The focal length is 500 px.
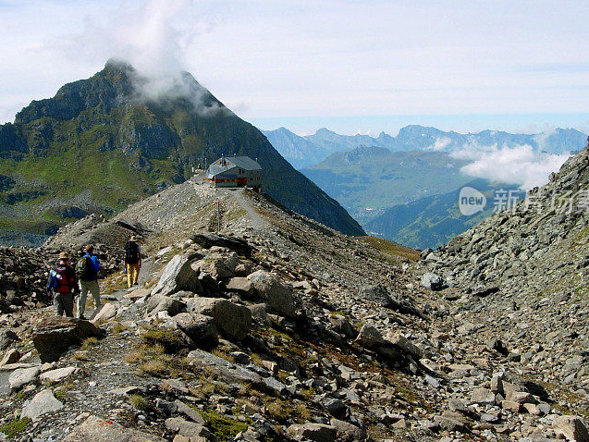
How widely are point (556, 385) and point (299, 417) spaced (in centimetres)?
1812

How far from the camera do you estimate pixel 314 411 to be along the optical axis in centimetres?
1433

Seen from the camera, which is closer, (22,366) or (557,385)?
(22,366)

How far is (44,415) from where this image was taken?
10505mm

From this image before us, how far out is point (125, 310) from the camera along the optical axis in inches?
786

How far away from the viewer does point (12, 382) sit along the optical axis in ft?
41.9

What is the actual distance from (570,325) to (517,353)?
3.53 meters

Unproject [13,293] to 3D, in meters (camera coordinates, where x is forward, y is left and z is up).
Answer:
(32.29, 18.16, -4.68)

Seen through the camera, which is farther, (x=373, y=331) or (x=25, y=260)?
(x=25, y=260)

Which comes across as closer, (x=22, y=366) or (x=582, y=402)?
(x=22, y=366)

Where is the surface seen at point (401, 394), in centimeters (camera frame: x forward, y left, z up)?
(1902, -404, -653)

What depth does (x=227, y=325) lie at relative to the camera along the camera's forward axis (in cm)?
1717

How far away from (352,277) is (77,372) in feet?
105

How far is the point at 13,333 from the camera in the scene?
1928 centimetres

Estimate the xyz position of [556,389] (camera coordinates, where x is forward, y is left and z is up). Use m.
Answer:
(24.70, -12.81, -8.25)

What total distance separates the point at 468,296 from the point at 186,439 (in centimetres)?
3883

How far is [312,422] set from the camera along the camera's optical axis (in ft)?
44.7

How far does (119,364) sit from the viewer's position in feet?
42.7

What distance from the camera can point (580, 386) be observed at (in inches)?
971

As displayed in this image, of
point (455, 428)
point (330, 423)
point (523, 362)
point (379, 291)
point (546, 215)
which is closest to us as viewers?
point (330, 423)

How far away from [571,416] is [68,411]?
16631mm

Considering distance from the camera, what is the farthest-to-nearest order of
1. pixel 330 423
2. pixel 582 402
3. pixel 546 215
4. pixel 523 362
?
pixel 546 215, pixel 523 362, pixel 582 402, pixel 330 423

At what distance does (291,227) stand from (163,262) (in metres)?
25.6
